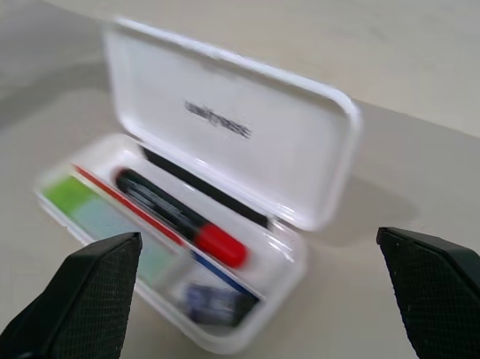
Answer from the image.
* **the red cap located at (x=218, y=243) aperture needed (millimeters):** 17
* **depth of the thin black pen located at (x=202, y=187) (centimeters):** 27
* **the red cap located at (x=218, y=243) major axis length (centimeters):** 3
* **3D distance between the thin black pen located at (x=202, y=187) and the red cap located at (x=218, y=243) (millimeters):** 58
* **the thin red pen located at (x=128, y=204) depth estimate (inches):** 10
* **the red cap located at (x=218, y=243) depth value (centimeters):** 22
